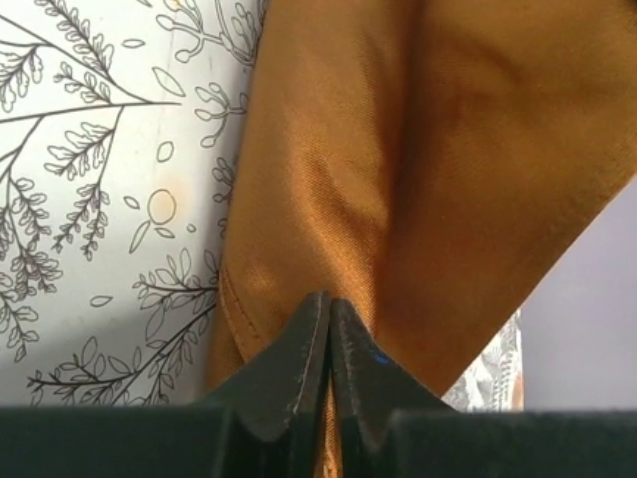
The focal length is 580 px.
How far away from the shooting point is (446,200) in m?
0.156

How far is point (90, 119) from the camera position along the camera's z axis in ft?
0.416

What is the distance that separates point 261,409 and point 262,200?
0.083 meters

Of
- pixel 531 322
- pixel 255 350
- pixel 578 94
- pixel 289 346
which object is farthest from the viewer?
pixel 531 322

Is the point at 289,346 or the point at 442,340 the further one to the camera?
the point at 442,340

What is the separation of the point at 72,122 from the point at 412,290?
9.8 centimetres

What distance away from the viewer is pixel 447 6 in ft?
0.510

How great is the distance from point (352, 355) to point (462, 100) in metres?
0.084

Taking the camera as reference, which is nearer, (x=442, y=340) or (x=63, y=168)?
(x=63, y=168)

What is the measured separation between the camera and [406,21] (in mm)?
164

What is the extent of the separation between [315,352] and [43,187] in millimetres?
65

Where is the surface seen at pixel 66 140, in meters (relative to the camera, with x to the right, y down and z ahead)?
(-0.053, -0.021, 0.122)

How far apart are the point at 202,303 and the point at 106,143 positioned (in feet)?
0.171

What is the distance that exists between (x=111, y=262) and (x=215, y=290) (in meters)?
0.037

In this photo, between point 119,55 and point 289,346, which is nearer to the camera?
point 289,346

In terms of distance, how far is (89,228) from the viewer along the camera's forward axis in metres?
0.128

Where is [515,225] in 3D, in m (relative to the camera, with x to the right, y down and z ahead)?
(0.049, -0.003, 0.143)

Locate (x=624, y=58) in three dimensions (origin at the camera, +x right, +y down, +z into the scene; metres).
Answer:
(0.067, -0.039, 0.123)

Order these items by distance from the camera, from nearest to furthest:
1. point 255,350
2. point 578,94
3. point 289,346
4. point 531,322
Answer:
point 289,346 < point 578,94 < point 255,350 < point 531,322

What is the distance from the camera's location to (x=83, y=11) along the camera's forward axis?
0.404 ft

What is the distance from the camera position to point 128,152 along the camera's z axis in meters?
0.136

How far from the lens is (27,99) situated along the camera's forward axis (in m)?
0.114

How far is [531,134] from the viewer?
0.459 ft
